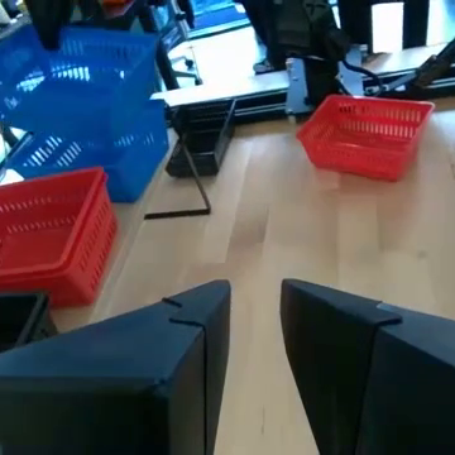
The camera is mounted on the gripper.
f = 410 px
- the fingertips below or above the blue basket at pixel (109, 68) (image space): Below
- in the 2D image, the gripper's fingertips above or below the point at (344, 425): Above
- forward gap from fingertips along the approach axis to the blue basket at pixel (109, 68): 38.2 centimeters
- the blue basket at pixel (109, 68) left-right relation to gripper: Left
